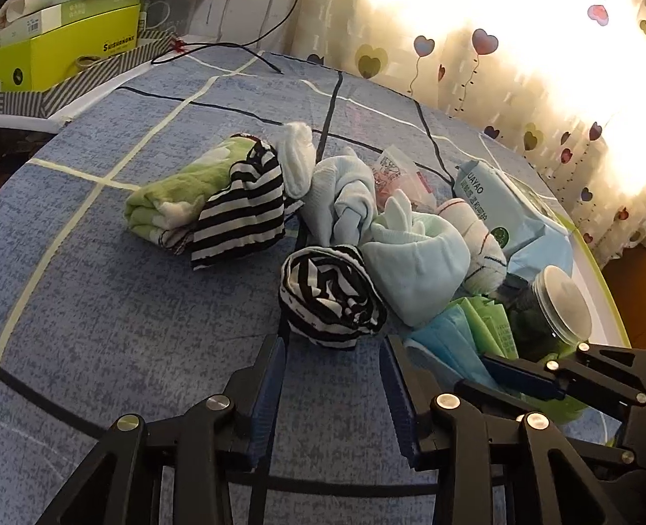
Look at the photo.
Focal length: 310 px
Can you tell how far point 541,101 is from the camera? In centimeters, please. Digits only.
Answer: 55.0
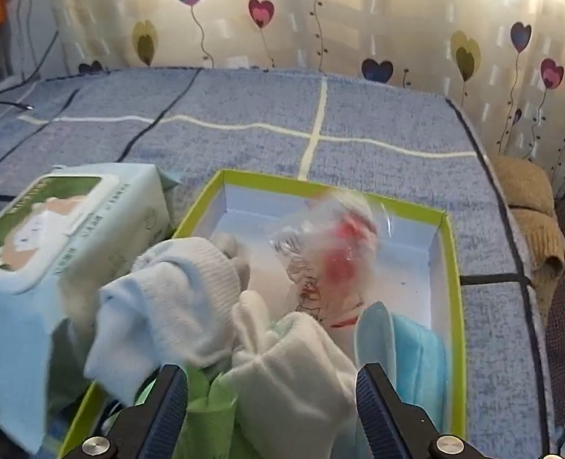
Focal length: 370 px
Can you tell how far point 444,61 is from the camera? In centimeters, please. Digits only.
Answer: 49.0
